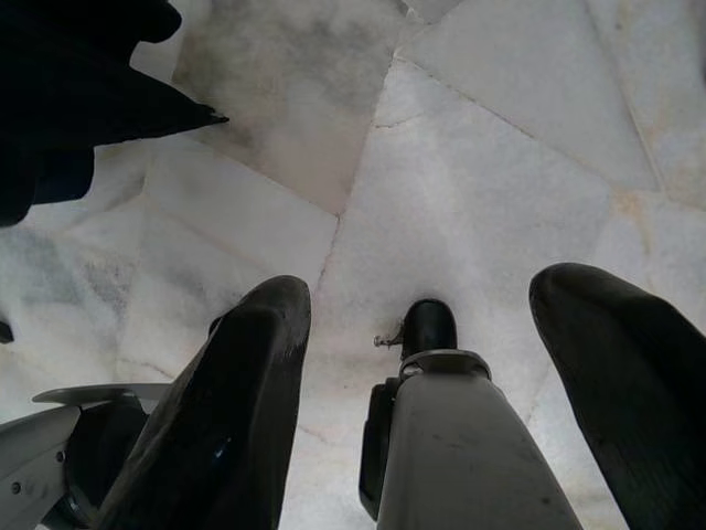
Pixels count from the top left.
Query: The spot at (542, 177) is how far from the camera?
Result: Roughly 57.1 cm from the viewpoint.
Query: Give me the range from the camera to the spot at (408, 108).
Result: It's 59.1 cm away.
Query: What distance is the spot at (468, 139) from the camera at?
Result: The camera is 58.1 cm from the spot at (468, 139).
